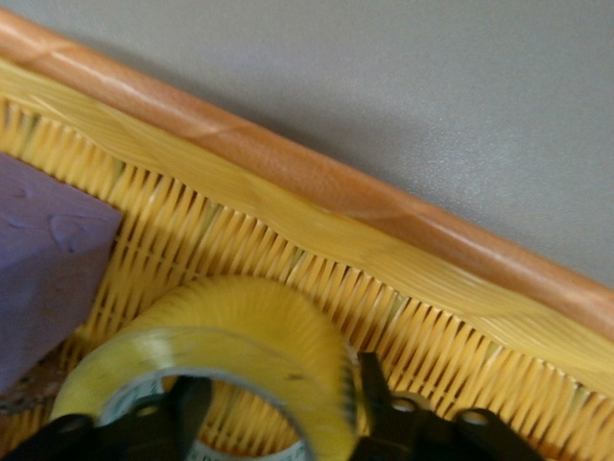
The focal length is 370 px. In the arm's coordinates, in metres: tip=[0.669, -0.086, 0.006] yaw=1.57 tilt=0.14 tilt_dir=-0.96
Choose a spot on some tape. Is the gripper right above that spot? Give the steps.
Tape: pixel (250, 333)
Where the gripper would land: (285, 366)
Error right in the image ≈ -0.001 m
Error up in the image ≈ 0.040 m
Image right, in the arm's axes = (cos(yaw), sin(yaw)) = (cos(1.57), sin(1.57)) = (0.001, 1.000)
Image up, in the arm's axes = (-sin(yaw), cos(yaw)) = (-1.000, 0.001)
Move = error right × image right + error up × image up = -0.001 × (0.001, 1.000) + 0.040 × (-1.000, 0.001) = (-0.040, -0.001) m
Goal = tip + move = (0.669, -0.086) + (-0.040, -0.001) = (0.629, -0.087) m
Distance to move = √((-0.040)² + (-0.001)²) = 0.040 m
Lined up (within 0.02 m)? 0.040 ≥ 0.02, so no
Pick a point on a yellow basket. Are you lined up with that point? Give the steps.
Yellow basket: pixel (474, 322)
Where the gripper would land: (285, 366)
Error right in the image ≈ 0.077 m
Error up in the image ≈ 0.027 m
Image right, in the arm's axes = (cos(yaw), sin(yaw)) = (cos(1.57), sin(1.57)) = (0.001, 1.000)
Image up, in the arm's axes = (-sin(yaw), cos(yaw)) = (-1.000, 0.001)
Move = error right × image right + error up × image up = 0.077 × (0.001, 1.000) + 0.027 × (-1.000, 0.001) = (-0.027, 0.077) m
Goal = tip + move = (0.669, -0.086) + (-0.027, 0.077) = (0.642, -0.009) m
Distance to move = √((-0.027)² + 0.077²) = 0.082 m
Lined up (within 0.02 m)? 0.082 ≥ 0.02, so no
